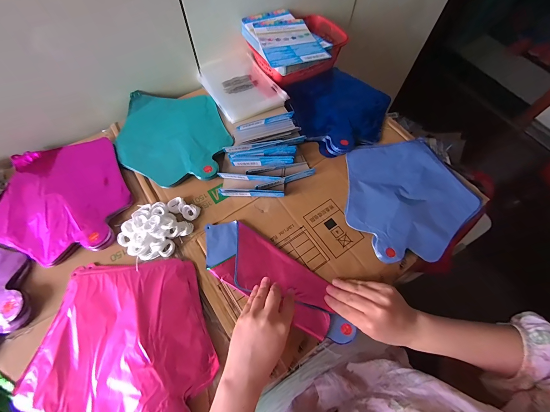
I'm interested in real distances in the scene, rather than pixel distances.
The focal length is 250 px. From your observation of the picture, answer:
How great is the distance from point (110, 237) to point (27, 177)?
0.721 feet

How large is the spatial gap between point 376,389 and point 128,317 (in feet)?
1.250

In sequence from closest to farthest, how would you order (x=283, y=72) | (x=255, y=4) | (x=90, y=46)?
(x=283, y=72) → (x=90, y=46) → (x=255, y=4)

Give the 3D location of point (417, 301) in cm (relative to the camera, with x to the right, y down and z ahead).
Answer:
(46.3, 31.2, 81.5)

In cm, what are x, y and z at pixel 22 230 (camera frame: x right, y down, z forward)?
(-41.9, 4.1, 41.7)

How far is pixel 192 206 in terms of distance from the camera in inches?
17.38

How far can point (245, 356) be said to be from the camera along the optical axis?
0.977ft

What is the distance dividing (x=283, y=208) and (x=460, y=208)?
1.082ft

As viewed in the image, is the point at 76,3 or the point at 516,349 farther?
the point at 76,3

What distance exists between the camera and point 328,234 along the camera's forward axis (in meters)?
0.435

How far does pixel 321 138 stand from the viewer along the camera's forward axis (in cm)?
51.8

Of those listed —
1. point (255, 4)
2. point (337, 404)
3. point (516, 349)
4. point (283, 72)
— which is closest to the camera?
point (516, 349)

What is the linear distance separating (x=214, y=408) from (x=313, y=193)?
345 millimetres

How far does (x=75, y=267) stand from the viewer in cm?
40.1

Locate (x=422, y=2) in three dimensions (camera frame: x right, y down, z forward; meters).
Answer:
(0.569, -0.783, 0.967)

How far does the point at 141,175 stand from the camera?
47.9 centimetres

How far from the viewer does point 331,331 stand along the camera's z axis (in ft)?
1.211

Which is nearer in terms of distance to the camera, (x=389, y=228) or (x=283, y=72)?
(x=389, y=228)

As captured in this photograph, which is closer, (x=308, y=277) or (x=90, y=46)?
(x=308, y=277)

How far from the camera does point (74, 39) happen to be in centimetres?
52.0

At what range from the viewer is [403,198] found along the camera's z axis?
1.502 ft

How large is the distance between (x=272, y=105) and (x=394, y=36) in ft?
3.139

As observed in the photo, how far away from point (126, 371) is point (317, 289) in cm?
28.1
